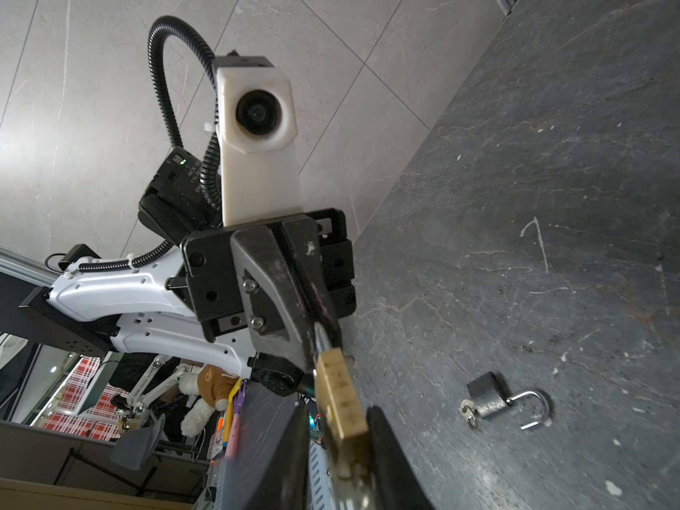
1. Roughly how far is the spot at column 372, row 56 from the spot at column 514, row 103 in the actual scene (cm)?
~31.8 cm.
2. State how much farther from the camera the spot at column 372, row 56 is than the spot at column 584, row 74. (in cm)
~25.3 cm.
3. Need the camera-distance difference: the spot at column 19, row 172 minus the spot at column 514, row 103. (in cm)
~11.3 cm.
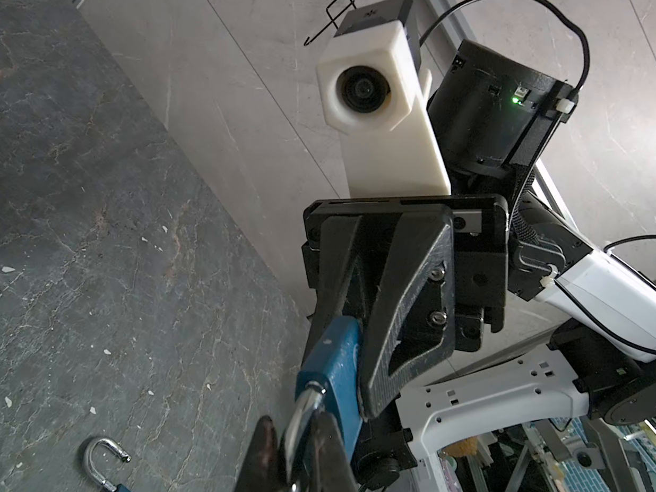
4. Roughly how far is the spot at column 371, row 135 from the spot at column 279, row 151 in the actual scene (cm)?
~53.0 cm.
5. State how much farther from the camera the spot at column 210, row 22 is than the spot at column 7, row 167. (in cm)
~28.3 cm.
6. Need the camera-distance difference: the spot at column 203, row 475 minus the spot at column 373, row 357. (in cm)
~22.2 cm.
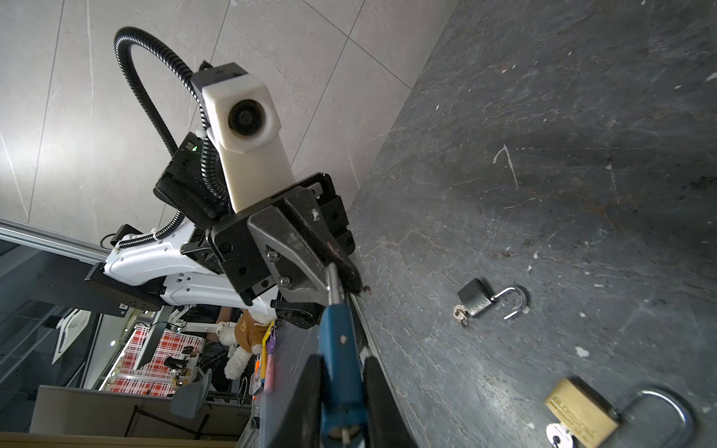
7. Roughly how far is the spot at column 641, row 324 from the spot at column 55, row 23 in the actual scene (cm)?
~93.0 cm.
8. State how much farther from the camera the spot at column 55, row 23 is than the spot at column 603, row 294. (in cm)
~28.3 cm.
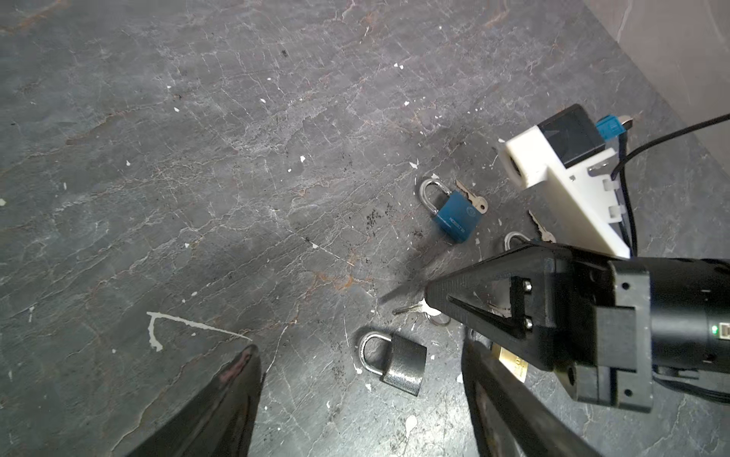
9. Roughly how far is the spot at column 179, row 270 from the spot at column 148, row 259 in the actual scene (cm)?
~2.2 cm.
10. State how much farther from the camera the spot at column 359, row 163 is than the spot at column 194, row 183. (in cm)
~4.2 cm.
